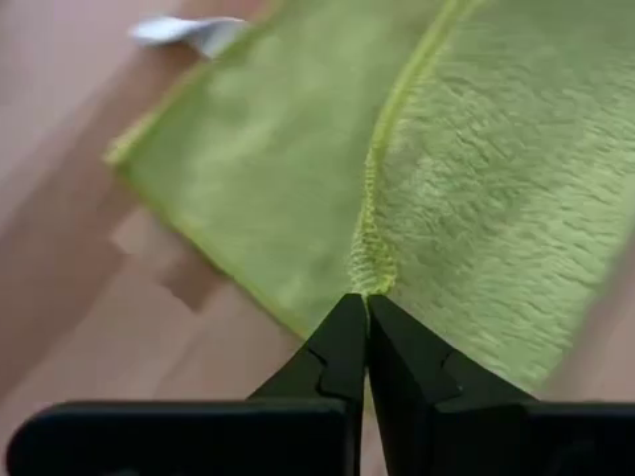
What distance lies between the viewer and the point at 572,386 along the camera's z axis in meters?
0.168

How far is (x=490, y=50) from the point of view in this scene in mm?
179

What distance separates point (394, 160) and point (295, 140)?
40mm

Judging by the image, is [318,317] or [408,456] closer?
[408,456]

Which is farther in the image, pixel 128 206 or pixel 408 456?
pixel 128 206

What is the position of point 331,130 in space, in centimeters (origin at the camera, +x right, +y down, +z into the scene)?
(0.6, -4.3, 17.2)

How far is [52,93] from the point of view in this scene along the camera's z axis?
0.166m

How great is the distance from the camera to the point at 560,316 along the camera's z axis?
0.558ft

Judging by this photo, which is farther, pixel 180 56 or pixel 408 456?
pixel 180 56

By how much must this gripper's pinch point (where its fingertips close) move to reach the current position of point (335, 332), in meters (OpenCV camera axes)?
(-0.011, -0.002, -0.028)

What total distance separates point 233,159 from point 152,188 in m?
0.032

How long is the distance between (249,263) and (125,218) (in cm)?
5.0

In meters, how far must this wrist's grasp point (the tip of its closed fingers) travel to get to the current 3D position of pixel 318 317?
0.058

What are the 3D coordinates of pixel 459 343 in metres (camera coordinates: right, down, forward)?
(0.056, 0.041, 0.165)

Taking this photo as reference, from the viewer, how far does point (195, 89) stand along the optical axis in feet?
0.559

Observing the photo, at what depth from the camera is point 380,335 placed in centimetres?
8.4

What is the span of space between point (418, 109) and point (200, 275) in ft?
0.357

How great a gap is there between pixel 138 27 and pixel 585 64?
18.9cm

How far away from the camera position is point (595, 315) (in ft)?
0.562

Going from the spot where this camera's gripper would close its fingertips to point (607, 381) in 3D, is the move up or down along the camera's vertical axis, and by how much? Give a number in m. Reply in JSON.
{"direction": "down", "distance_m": 0.039}

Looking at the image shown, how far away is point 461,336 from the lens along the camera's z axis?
0.543ft

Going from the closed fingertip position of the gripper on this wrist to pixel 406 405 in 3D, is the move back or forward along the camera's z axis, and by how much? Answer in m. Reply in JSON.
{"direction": "back", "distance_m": 0.039}

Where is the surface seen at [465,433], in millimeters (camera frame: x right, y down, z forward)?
(17, 23, 49)

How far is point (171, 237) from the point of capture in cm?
16.4

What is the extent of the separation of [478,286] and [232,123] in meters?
0.117
